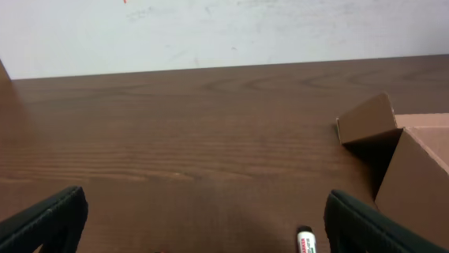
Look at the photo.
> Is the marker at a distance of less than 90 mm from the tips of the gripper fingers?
No.
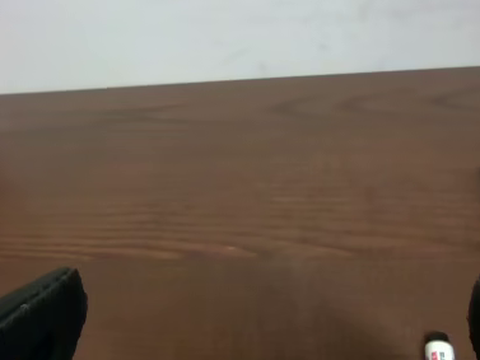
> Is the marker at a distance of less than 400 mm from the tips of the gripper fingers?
Yes.
